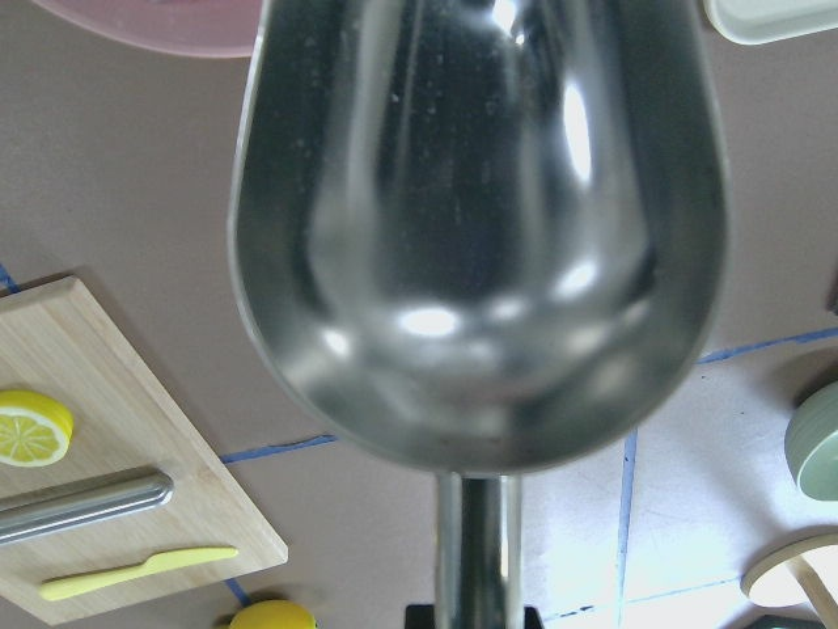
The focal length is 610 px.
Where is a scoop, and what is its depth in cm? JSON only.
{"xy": [478, 212], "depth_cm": 11.0}
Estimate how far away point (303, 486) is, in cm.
51.4
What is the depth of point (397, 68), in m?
0.114
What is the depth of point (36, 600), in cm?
53.6
